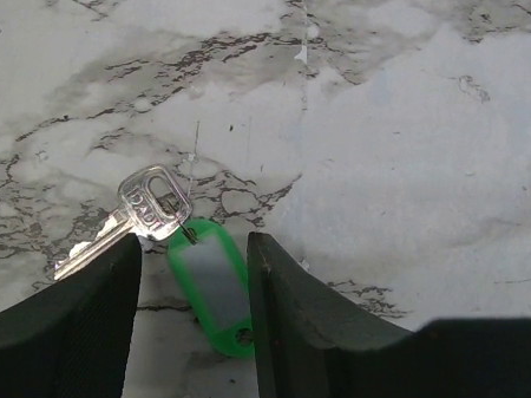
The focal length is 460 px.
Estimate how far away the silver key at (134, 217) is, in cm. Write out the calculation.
True span: about 5.3 cm
Edges: (54, 275), (179, 185)
Span in pixels = sqrt((179 - 54)^2 + (275 - 185)^2) = 154 px
Distance = focal length * true span / span in pixels = 460 * 5.3 / 154 = 15.8 cm
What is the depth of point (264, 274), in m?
0.106
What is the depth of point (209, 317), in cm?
15.5
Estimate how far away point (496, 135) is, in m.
0.161
